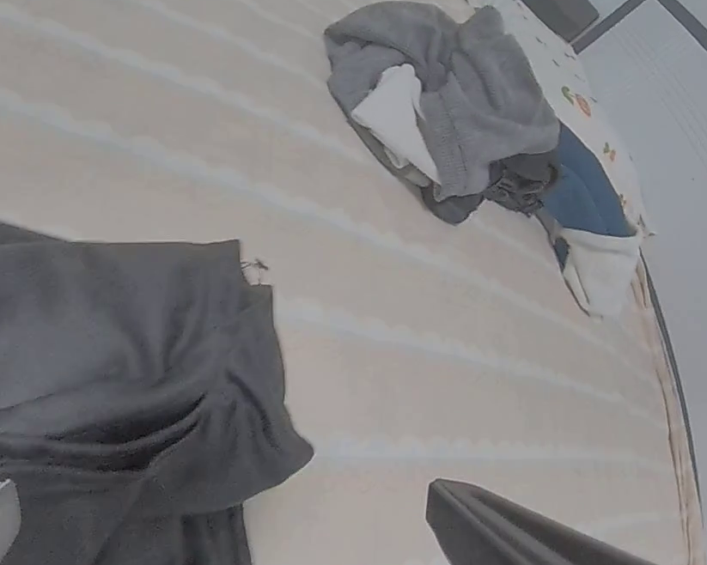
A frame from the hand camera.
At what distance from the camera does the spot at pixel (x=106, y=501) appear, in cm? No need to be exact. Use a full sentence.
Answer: The spot at pixel (x=106, y=501) sits 14 cm from the camera.
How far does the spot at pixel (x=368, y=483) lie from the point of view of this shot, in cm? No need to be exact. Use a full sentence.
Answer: The range from the camera to the spot at pixel (x=368, y=483) is 25 cm.
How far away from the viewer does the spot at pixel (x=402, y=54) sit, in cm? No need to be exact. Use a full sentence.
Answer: From where the picture was taken, the spot at pixel (x=402, y=54) is about 41 cm away.
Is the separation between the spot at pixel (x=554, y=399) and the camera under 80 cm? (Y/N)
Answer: Y
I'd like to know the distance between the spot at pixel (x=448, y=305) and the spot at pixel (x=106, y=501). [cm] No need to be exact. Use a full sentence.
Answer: distance from the spot at pixel (x=448, y=305) to the spot at pixel (x=106, y=501) is roughly 30 cm
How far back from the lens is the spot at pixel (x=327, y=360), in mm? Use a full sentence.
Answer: The z-distance from the camera to the spot at pixel (x=327, y=360) is 261 mm.
